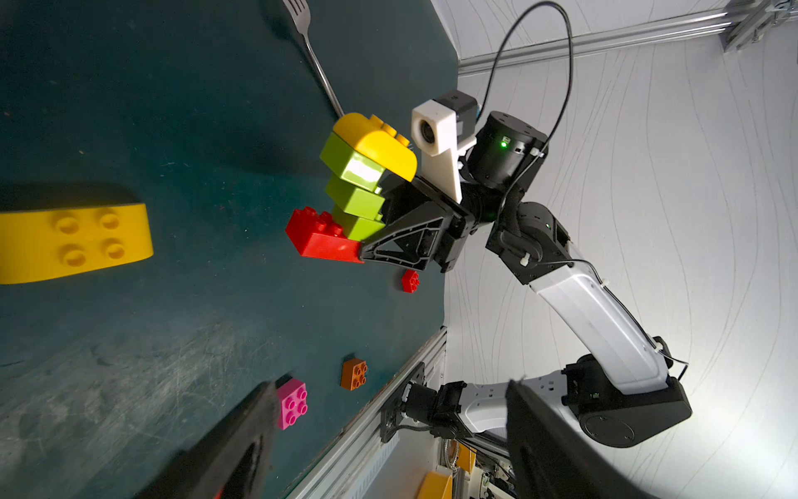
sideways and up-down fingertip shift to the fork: 9 cm to the left / 12 cm up
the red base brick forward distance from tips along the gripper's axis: 12 cm
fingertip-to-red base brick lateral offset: 6 cm to the left
